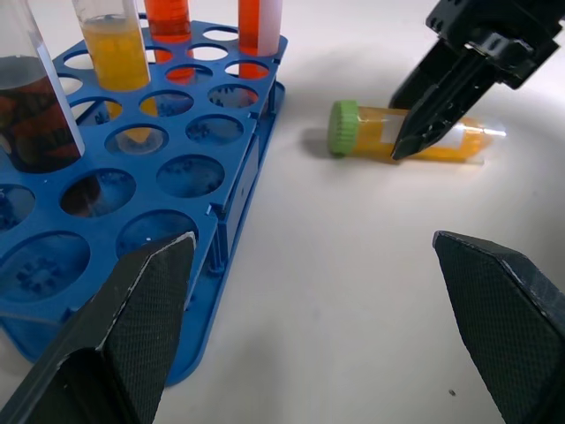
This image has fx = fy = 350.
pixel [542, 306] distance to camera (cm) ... 6.1
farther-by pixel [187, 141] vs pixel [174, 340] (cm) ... 8.7
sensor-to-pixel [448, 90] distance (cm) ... 19.3
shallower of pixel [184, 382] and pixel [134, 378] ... pixel [134, 378]
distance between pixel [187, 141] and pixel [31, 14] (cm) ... 7.3
